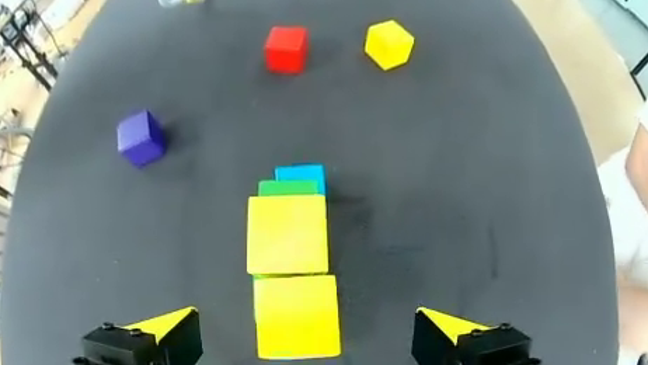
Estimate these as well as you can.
The depth of the stacked yellow cubes at (x=288, y=232) is 110 millimetres.
The breadth of the stacked yellow cubes at (x=288, y=232) is about 28 millimetres.
